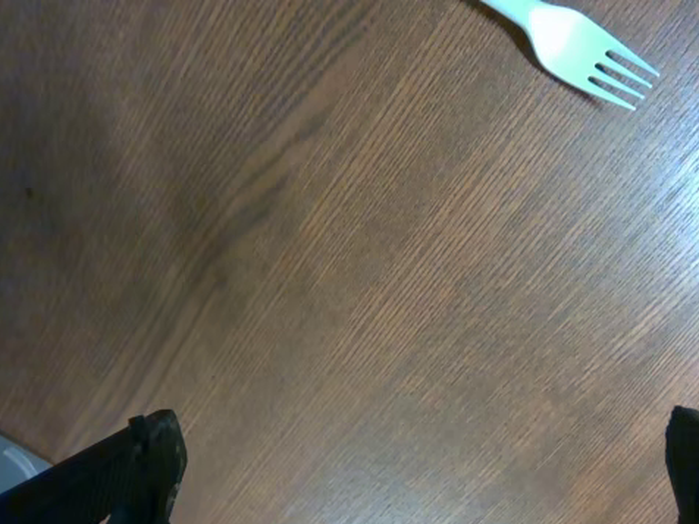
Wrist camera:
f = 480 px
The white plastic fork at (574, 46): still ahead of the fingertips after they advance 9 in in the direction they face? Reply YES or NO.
NO

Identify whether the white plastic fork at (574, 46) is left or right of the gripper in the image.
The answer is right.

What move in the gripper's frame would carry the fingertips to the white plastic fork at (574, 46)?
Shift 2.7 in right, 2.8 in up and 6.0 in forward.

